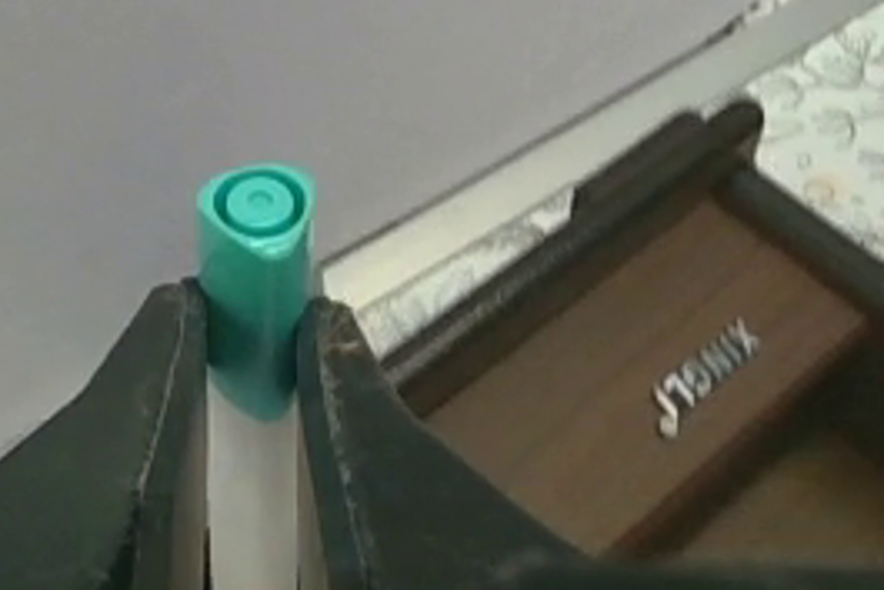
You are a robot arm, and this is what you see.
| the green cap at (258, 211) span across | 1 cm |
